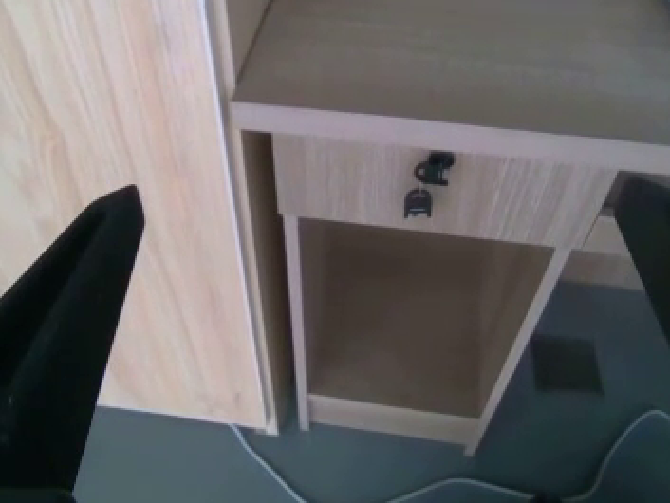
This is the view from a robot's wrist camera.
Along the viewing direction, how far away is the keyed drawer at 443,196? [centimetres] Number only. -> 55.2
Quick one: depth of the spot at 505,376? [centimetres] Number only. -> 81.4
How far from the spot at 169,90 is the keyed drawer at 443,196? [centimetres] Number only. -> 25.2
How far is the spot at 443,403 to the spot at 407,420? [centimetres] Number only. -> 6.8
Seen from the camera, which is farther off, the spot at 572,469 or the spot at 169,90? -> spot at 572,469
Check: the spot at 407,420 nearer than 41 cm to camera? -> nope
need distance the spot at 505,376 to the spot at 572,469
[centimetres] Number only. -> 31.9
Please report the distance between the lens and the spot at 416,450. [centimetres] Number only. -> 103.3
